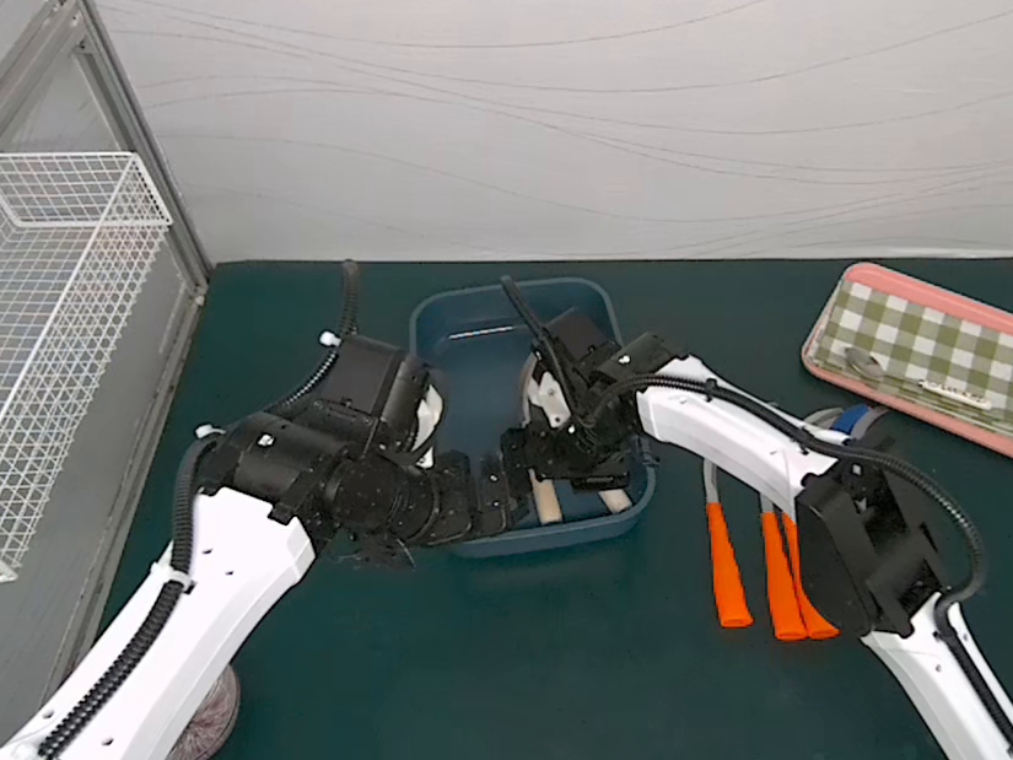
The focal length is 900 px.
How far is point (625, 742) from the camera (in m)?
0.839
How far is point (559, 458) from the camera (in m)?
0.894
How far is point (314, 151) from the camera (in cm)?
112.2
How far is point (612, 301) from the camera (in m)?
1.109
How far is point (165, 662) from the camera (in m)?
0.446
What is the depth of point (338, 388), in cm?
59.3
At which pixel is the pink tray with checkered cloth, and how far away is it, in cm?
(981, 372), 112.0 cm
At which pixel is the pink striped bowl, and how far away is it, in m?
(214, 722), 0.836 m
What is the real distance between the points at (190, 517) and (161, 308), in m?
0.818
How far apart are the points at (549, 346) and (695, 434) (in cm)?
19.2
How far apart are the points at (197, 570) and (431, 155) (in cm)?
74.1
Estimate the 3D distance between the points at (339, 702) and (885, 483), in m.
0.558
